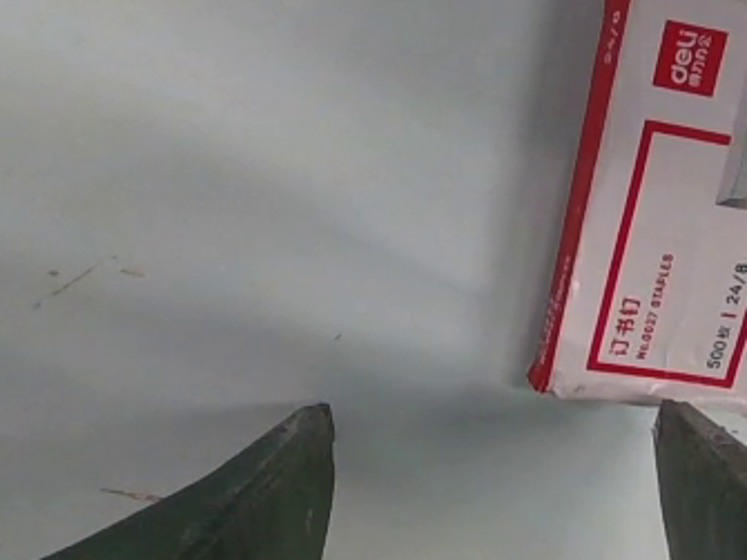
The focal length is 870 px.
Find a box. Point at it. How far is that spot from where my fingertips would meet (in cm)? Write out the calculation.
Where the fingertips would meet: at (489, 407), depth: about 14.9 cm
Box: at (712, 105), depth: about 13.8 cm
Forward = object depth - fingertip depth = 13.8 - 14.9 = -1.1 cm
Right of the fingertips: about 3.6 cm
Down from the fingertips: about -4.9 cm
Straight-line distance = sqrt(forward^2 + right^2 + down^2) = sqrt((-1.1)^2 + 3.6^2 + (-4.9)^2) = 6.2 cm
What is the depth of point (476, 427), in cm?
15.6
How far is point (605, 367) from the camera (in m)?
0.148
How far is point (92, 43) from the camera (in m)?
0.129
